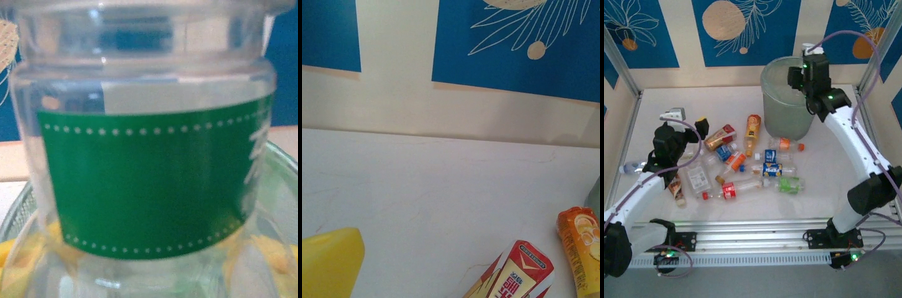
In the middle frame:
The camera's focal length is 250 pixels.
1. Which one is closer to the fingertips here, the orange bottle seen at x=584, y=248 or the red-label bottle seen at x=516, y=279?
the red-label bottle
